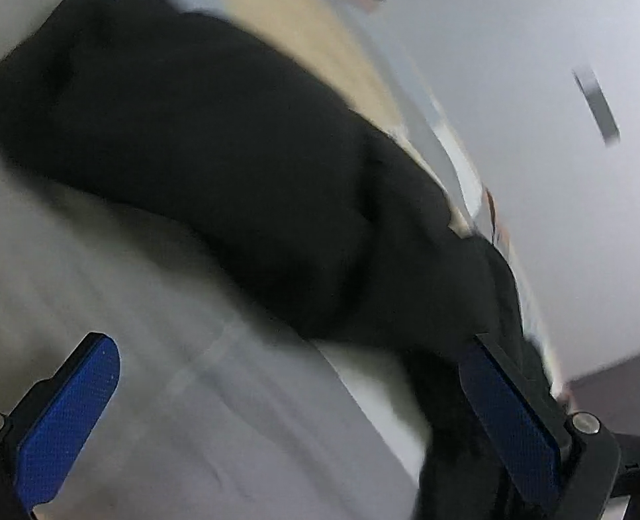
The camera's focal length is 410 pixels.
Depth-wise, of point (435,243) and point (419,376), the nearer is point (435,243).
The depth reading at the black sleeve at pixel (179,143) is 12.9 centimetres.
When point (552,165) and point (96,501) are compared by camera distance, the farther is point (552,165).
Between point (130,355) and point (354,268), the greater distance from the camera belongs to point (354,268).
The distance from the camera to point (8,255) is 10.4 centimetres.
